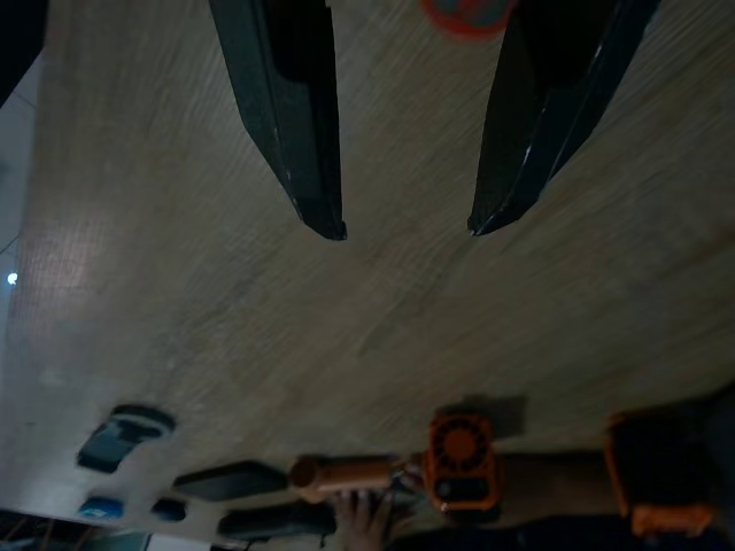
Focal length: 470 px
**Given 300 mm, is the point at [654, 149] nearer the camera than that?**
yes

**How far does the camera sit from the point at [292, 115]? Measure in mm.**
About 66 mm from the camera.

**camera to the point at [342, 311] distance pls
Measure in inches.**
Around 12.9 in.

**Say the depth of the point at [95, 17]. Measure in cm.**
18.9 cm from the camera.

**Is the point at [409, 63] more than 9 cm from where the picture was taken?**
yes

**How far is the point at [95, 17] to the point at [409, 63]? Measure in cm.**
I get 12.9 cm.

